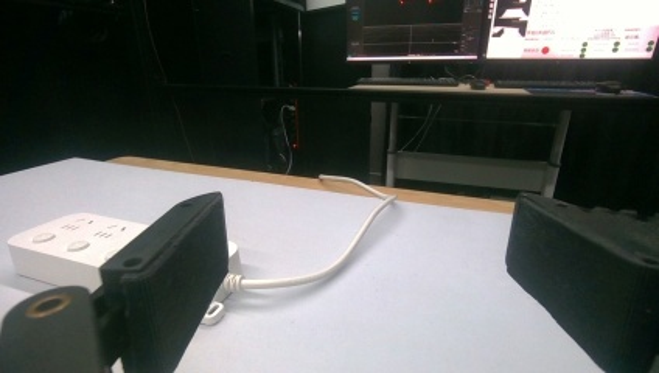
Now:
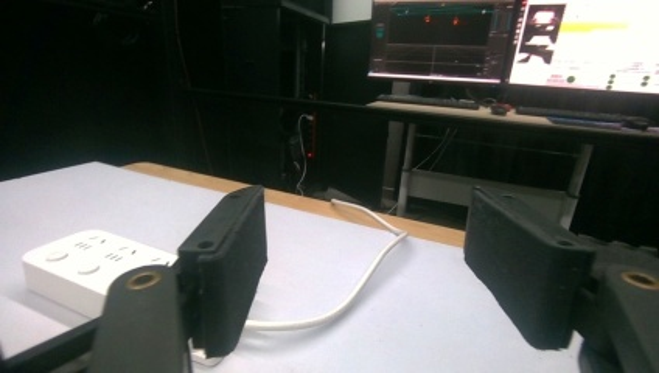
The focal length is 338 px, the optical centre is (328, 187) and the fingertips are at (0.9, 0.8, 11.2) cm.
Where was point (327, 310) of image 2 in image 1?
[321, 267]
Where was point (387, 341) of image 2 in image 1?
[384, 290]
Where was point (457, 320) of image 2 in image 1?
[451, 268]
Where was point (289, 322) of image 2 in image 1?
[286, 279]
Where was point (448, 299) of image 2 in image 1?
[440, 251]
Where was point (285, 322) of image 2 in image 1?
[281, 279]
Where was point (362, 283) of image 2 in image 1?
[354, 243]
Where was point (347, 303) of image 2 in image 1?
[341, 261]
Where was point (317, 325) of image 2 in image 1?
[313, 281]
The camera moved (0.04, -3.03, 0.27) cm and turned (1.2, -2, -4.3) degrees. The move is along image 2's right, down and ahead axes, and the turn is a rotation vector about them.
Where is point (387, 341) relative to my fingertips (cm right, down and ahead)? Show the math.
Match in image 1: (384, 290)
Lens distortion: small
With the camera's turn undone = (384, 290) rotated by (-1.2, 2, 4.3) degrees = (388, 303)
Parallax in y = 303 - 341 = -38 px
Pixels from centre = 303 - 187 = 116 px
Depth = (focal length × move down - pixels from centre × move ahead) / parallax = (338 × (-3.03) - 116 × 0.27) / (-38) = (-1024.14 - 31.32) / (-38) = -1055.46 / (-38) = 27.8 cm
Right of the camera = (x - centre x) × depth / focal length = (387 - 328) × 27.8 / 338 = 4.9 cm
Down from the camera = (y - centre y) × depth / focal length = (341 - 187) × 27.8 / 338 = 12.7 cm
From the fingertips = (right, down, depth) - fingertips = (4.9, 12.7, 27.8) - (0.9, 0.8, 11.2) = (4.0, 11.9, 16.6) cm
Between the fingers? no
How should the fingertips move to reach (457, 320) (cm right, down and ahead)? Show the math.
Match in image 1: (451, 268)
Lens distortion: small
With the camera's turn undone = (451, 268) rotated by (-1.2, 2, 4.3) degrees = (458, 286)
Parallax in y = 286 - 320 = -34 px
Pixels from centre = 286 - 187 = 99 px
Depth = (focal length × move down - pixels from centre × move ahead) / parallax = (338 × (-3.03) - 99 × 0.27) / (-34) = (-1024.14 - 26.73) / (-34) = -1050.87 / (-34) = 30.9 cm
Right of the camera ≈ 11.9 cm
Down from the camera ≈ 12.3 cm
From the fingertips = (right, down, depth) - fingertips = (11.9, 12.3, 30.9) - (0.9, 0.8, 11.2) = (11.0, 11.5, 19.7) cm
Between the fingers? no
